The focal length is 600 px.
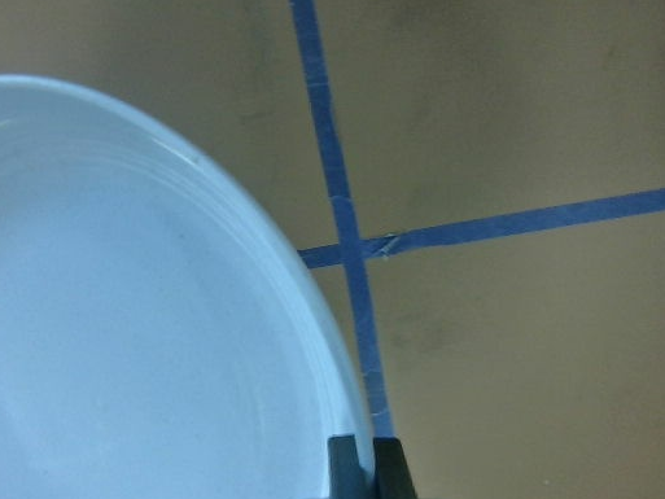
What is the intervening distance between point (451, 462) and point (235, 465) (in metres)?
0.154

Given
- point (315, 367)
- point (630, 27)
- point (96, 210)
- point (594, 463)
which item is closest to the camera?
point (315, 367)

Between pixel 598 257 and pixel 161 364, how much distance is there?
0.198 metres

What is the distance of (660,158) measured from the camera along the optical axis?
0.268 metres

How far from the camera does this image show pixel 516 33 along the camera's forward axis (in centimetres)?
26.0

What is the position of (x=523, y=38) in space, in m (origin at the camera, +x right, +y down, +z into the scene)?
(0.081, -0.090, 0.261)

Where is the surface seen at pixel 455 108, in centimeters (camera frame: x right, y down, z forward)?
(5.4, -6.2, 26.8)

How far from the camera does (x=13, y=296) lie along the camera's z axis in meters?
0.203

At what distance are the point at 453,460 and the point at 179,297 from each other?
17.9 centimetres

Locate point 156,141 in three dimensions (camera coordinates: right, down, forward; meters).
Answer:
(-0.060, -0.037, 0.206)

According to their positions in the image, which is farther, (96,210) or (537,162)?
(537,162)

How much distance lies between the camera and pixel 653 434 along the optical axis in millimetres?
295

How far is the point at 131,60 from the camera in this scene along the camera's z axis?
27.1cm

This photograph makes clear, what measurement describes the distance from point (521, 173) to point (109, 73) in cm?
19.1

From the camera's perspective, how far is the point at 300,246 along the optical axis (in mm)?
285

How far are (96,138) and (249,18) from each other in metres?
0.106

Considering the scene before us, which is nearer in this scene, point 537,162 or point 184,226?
point 184,226

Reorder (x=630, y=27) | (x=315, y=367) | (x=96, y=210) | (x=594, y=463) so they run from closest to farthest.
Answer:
1. (x=315, y=367)
2. (x=96, y=210)
3. (x=630, y=27)
4. (x=594, y=463)

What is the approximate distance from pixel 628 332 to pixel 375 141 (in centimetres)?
14.8

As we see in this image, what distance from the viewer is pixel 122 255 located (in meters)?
0.192

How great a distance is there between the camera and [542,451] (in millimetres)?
300

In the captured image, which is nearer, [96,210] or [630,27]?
[96,210]

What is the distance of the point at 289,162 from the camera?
27.7 centimetres
